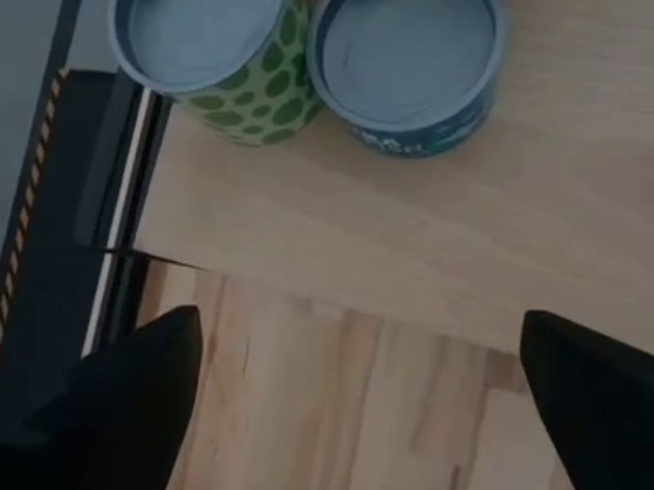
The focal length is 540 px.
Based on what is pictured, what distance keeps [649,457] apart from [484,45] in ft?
0.444

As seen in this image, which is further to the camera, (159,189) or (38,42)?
(38,42)

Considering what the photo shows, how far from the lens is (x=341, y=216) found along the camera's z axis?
206mm

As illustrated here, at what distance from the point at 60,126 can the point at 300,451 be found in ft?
4.708

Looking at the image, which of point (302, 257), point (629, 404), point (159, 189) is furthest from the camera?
point (159, 189)

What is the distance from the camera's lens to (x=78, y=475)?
0.061 m

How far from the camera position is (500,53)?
165 millimetres

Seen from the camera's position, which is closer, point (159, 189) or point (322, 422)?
point (159, 189)

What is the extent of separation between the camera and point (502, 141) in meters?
0.192

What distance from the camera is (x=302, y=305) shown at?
1.187 feet

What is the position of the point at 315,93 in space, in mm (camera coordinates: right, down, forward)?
(-4, -57, 203)

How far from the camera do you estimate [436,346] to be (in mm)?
333

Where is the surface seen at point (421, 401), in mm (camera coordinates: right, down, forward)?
(58, 97, 331)

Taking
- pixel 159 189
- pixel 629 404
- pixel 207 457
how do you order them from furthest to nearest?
pixel 207 457 > pixel 159 189 > pixel 629 404

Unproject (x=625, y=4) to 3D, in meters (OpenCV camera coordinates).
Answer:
(0.104, -0.084, 0.186)

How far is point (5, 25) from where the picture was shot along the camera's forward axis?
64.06 inches

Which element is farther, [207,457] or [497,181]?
[207,457]

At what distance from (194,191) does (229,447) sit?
0.693ft

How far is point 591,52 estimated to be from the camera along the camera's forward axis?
0.614 ft

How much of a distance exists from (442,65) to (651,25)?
0.076m

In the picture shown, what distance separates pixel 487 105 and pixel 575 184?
1.60 inches

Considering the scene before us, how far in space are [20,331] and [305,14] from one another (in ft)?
5.022

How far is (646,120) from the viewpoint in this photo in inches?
7.06
